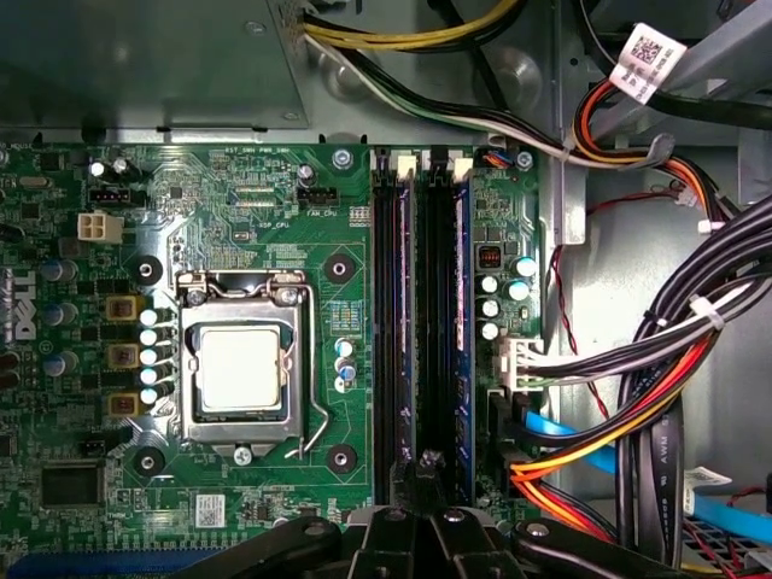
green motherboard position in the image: <279, 205>
